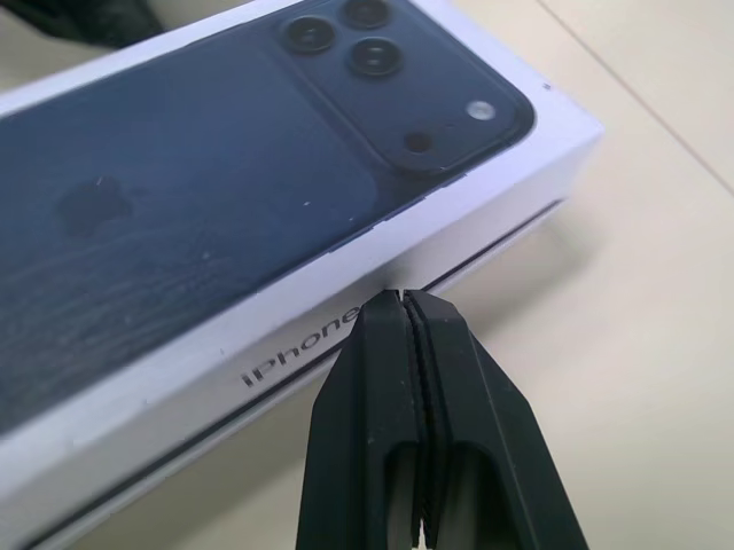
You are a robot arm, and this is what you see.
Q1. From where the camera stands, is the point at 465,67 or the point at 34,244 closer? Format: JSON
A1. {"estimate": "point at 34,244"}

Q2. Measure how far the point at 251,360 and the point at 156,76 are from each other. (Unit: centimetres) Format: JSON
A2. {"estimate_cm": 7.9}

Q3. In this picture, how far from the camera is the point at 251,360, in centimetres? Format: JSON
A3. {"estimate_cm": 8.7}

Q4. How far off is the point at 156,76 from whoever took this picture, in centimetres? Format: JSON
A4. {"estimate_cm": 11.4}

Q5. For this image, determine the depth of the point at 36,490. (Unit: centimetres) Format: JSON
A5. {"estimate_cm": 7.7}

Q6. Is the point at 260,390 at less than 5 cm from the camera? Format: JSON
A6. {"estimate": false}

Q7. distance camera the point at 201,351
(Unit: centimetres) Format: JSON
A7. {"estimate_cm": 8.1}

